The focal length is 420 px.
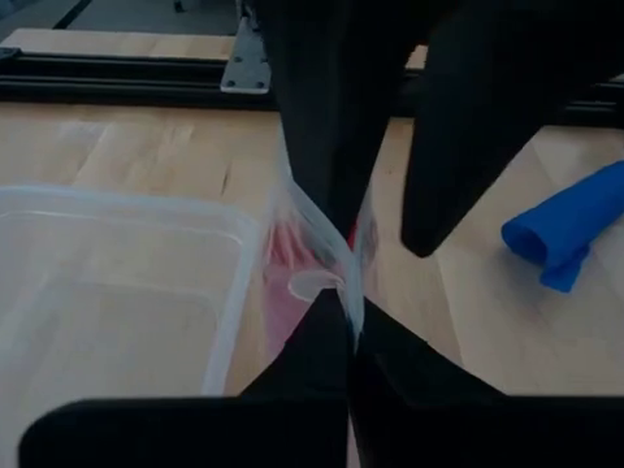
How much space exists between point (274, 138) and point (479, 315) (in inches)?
9.82

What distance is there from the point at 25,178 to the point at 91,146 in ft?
0.210

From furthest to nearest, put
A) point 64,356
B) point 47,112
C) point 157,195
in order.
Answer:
point 47,112 → point 157,195 → point 64,356

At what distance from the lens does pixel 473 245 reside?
336 millimetres

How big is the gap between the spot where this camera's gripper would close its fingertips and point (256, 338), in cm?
17.5

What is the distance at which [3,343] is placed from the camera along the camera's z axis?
0.850ft

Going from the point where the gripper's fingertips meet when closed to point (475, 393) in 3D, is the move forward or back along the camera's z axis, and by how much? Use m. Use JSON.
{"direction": "back", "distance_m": 0.051}

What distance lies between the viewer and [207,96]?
1.444 ft

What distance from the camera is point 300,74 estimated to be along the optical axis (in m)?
0.092

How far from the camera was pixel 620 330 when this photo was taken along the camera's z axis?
0.288 metres

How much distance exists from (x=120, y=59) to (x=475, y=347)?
0.474 metres

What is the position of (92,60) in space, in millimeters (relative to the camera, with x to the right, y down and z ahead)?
(-250, -198, 474)

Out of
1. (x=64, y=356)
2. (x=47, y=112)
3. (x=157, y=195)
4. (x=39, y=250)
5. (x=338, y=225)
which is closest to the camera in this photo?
(x=338, y=225)

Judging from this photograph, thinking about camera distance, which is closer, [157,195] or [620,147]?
[157,195]

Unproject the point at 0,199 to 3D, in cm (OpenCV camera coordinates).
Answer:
(-19.2, -2.1, 25.4)

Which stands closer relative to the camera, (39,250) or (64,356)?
(64,356)

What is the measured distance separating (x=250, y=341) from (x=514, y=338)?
17.5cm

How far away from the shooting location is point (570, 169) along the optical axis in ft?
1.340

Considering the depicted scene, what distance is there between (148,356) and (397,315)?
0.537ft

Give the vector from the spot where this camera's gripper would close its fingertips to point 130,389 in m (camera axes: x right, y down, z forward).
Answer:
(-0.115, 0.071, 0.134)

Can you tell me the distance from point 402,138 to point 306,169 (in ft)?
1.145

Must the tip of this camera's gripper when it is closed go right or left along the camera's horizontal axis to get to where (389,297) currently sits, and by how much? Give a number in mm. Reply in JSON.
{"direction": "right", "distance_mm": 46}

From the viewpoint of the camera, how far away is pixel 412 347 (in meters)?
0.074

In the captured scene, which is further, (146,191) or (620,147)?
(620,147)

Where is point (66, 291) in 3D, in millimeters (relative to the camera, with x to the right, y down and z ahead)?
(-170, 40, 287)

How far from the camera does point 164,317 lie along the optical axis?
0.278 meters

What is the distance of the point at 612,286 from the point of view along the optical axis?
0.314 metres
